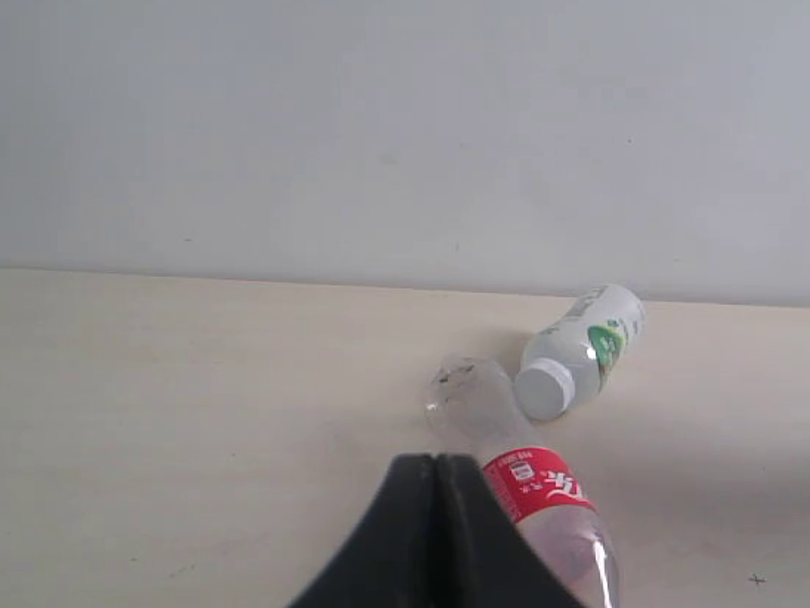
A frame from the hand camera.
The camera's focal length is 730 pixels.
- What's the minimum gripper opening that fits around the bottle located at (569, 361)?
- 5.7cm.
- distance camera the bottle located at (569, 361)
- 52.7cm.
